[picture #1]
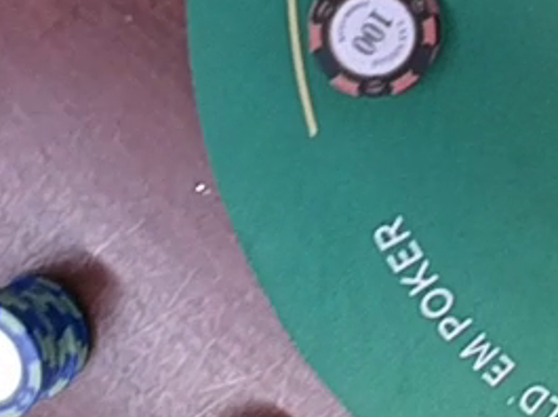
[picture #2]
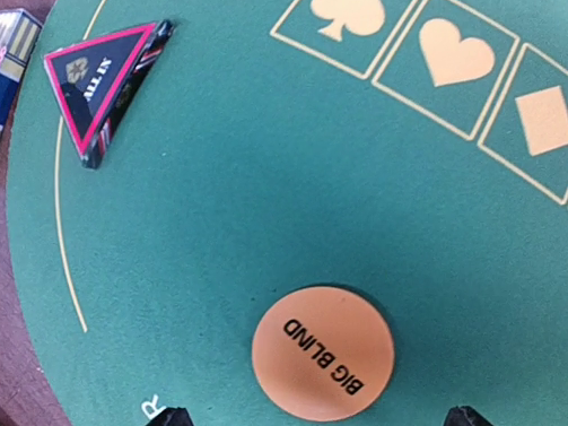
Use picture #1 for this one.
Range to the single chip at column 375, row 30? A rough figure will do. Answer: Depth: 22 centimeters.
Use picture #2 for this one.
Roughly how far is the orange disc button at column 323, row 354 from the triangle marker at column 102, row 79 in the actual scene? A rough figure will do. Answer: Estimated: 14 centimeters.
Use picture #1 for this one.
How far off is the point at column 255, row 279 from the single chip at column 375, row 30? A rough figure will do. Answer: approx 9 centimeters
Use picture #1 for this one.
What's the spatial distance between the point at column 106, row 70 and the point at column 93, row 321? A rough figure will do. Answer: That's roughly 9 centimeters.
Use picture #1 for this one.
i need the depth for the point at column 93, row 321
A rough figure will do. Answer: 25 centimeters.
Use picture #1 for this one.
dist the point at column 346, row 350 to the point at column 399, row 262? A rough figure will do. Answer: Approximately 4 centimeters.
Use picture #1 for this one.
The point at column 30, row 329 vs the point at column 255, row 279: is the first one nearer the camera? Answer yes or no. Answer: Yes.
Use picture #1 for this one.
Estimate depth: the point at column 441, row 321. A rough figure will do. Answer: The camera is 24 centimeters from the point at column 441, row 321.
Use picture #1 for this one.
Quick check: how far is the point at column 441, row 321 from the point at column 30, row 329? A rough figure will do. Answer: Around 13 centimeters, point to point.
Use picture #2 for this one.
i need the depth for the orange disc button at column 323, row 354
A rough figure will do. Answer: I'd say 13 centimeters.
